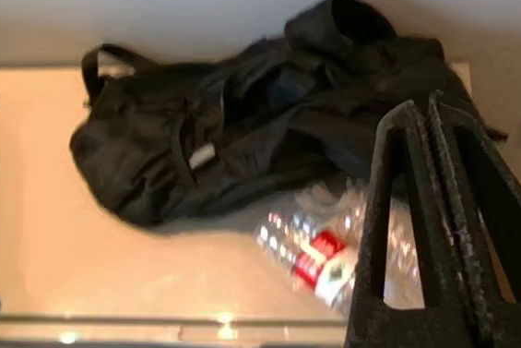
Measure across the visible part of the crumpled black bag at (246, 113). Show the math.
True span ≈ 44.3 cm
Edges: (71, 152), (450, 68)
Apparent span = √((450 − 71)² + (152 − 68)²) = 388 px
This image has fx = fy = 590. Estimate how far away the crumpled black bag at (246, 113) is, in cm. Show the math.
Distance = focal length × true span ÷ apparent span = 590 × 44.3 ÷ 388 = 67.4 cm
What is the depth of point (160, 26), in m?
0.744
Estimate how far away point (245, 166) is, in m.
0.617
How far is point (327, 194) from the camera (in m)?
0.643
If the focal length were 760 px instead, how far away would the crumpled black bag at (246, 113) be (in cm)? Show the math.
Distance = focal length × true span ÷ apparent span = 760 × 44.3 ÷ 388 = 86.8 cm
